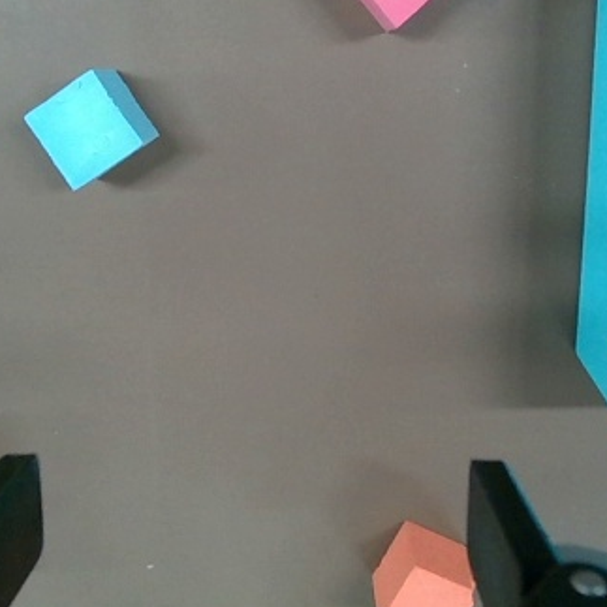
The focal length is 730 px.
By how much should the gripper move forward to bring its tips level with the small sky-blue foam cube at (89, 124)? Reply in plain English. 344 mm along the approach axis.
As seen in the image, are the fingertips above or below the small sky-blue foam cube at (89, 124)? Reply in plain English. The fingertips appear below the small sky-blue foam cube at (89, 124) in the image.
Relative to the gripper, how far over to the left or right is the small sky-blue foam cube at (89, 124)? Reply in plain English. 136 mm to the left or so.
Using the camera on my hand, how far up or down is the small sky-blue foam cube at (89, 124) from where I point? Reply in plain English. You need 80 mm up.
